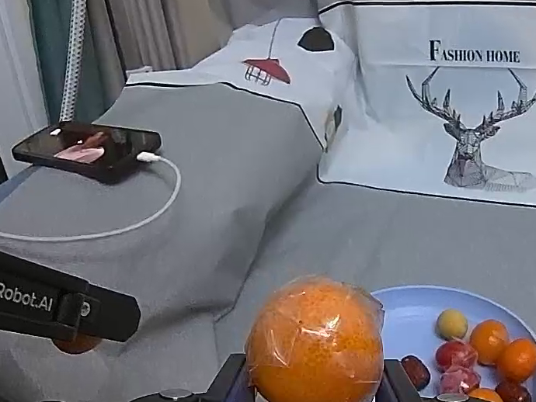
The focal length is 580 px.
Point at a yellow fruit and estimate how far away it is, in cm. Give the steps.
Location: (314, 340)
Edges: (246, 351), (381, 351)
Span in the image = 381 − 246 = 135 px
True span ≈ 3.1 cm
Distance from the camera = focal length × true span ÷ span in the image = 580 × 3.1 ÷ 135 = 13.3 cm
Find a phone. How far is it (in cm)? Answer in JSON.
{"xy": [94, 150], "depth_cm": 51.9}
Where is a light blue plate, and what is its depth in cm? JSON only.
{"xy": [413, 309], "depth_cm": 52.5}
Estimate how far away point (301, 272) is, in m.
0.616
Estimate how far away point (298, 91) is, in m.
0.729
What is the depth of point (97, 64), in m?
1.021
